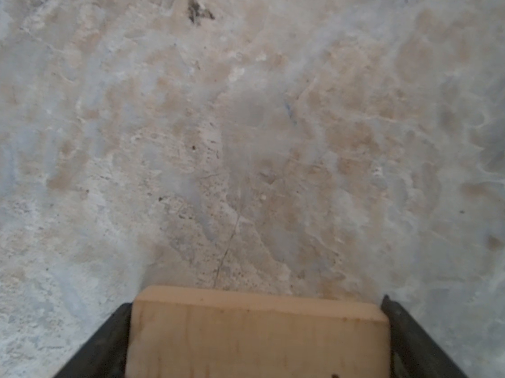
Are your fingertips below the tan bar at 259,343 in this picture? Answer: No.
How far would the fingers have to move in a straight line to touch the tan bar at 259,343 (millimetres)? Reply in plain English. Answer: Measured from the fingertips, the tan bar at 259,343 is 14 millimetres away.
